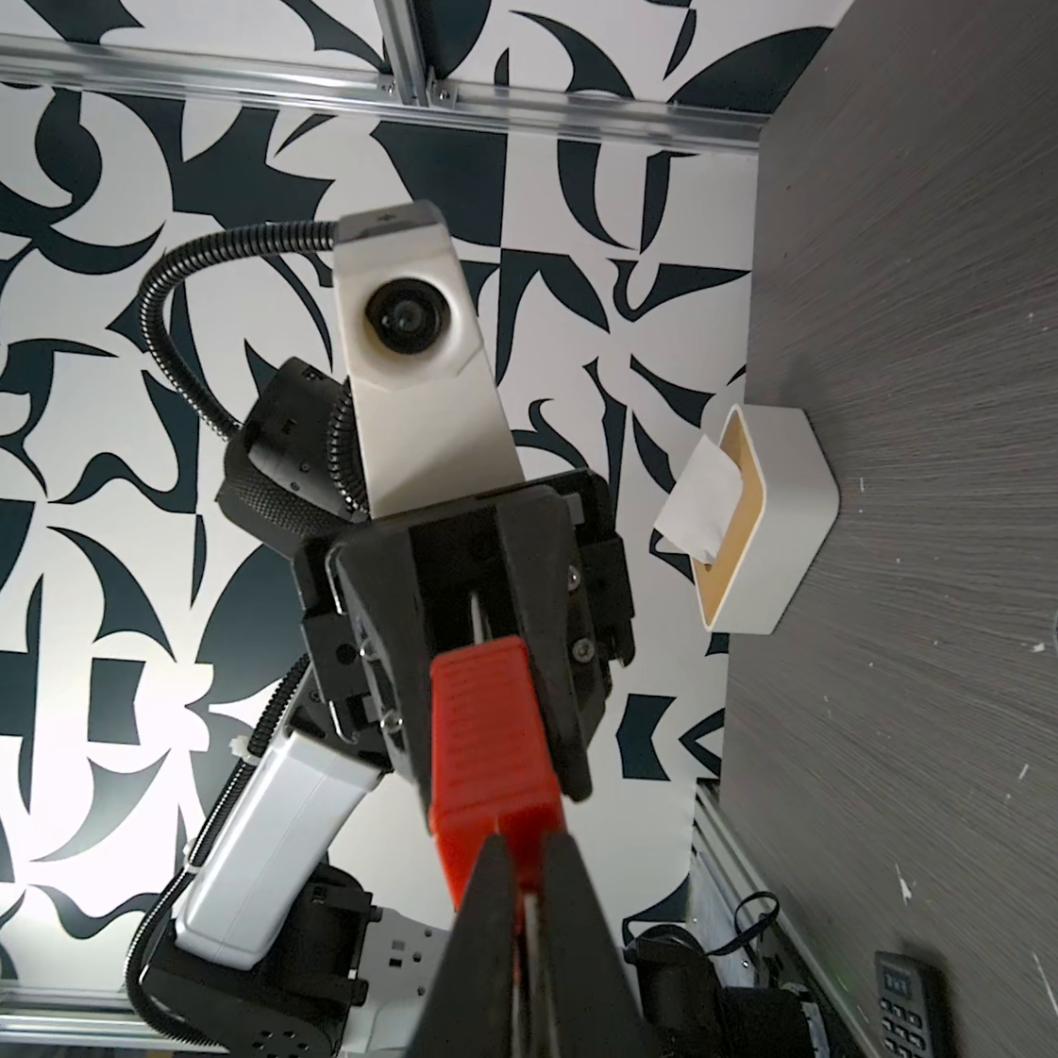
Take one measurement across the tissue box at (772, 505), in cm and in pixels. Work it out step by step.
True span ≈ 19.5 cm
Opposite edges: (745, 633), (793, 409)
Span in the image = √((793 - 745)² + (633 - 409)²) = 229 px
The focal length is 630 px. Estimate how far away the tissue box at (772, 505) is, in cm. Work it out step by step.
Distance = focal length × true span / span in the image = 630 × 19.5 / 229 = 53.6 cm
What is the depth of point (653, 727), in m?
0.783
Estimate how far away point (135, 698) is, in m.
0.746
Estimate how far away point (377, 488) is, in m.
0.195
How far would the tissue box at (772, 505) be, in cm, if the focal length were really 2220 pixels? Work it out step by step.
Distance = focal length × true span / span in the image = 2220 × 19.5 / 229 = 189.0 cm
